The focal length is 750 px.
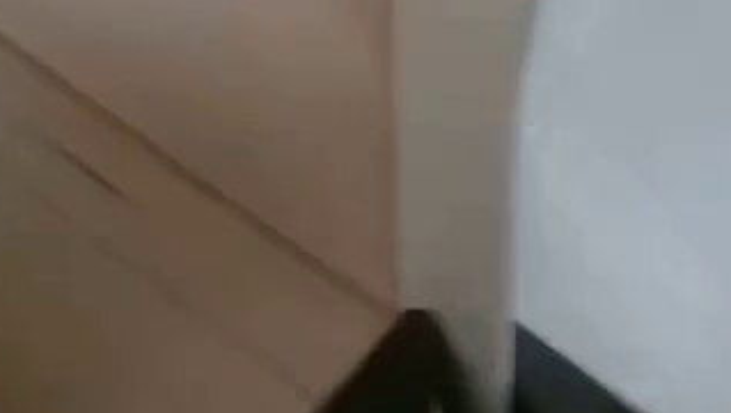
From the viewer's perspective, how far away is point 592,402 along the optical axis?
0.238ft

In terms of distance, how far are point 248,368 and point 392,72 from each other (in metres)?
0.064

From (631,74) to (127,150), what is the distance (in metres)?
0.097

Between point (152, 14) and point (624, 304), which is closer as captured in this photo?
point (152, 14)

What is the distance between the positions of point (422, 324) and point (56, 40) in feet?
0.257

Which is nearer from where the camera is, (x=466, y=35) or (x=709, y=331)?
(x=466, y=35)

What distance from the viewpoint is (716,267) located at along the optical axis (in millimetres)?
162

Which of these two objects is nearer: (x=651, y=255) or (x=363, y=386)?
(x=363, y=386)

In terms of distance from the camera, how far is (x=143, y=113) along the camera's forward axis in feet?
0.428

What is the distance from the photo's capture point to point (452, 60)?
0.138 metres

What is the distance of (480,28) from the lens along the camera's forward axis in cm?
13.7

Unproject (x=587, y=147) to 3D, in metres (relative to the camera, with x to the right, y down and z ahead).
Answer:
(0.044, -0.012, 0.146)

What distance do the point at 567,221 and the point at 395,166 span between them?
37 mm

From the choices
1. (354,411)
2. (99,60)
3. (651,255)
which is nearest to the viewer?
(354,411)

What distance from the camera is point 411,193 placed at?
143 mm

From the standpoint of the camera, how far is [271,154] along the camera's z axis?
139mm

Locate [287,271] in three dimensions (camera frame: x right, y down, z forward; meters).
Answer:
(-0.015, 0.013, 0.145)

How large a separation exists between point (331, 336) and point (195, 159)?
45 mm

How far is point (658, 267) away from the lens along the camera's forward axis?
156 mm

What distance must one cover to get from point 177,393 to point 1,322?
3.5cm

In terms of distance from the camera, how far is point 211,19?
0.430ft

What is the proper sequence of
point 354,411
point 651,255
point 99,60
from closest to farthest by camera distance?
point 354,411, point 99,60, point 651,255

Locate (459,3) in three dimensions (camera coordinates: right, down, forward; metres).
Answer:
(0.017, -0.037, 0.135)
